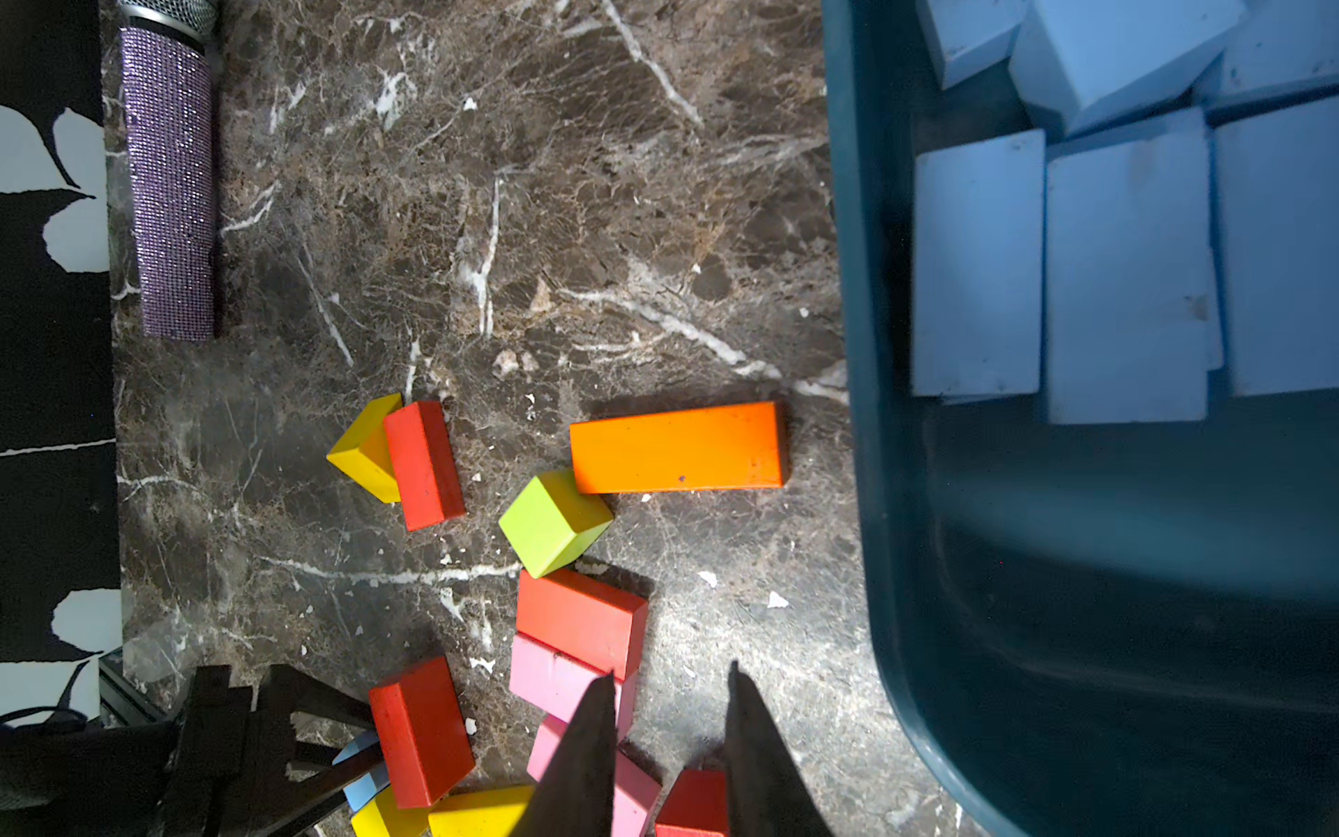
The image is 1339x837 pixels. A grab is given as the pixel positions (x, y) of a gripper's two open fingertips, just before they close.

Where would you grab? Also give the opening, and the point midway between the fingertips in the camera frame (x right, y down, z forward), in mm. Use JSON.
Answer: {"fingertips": [[396, 385], [440, 543]], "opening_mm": 85, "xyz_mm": [-134, 17, 256]}

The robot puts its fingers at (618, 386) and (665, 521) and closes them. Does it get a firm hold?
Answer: Yes

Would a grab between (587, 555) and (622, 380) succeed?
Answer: No

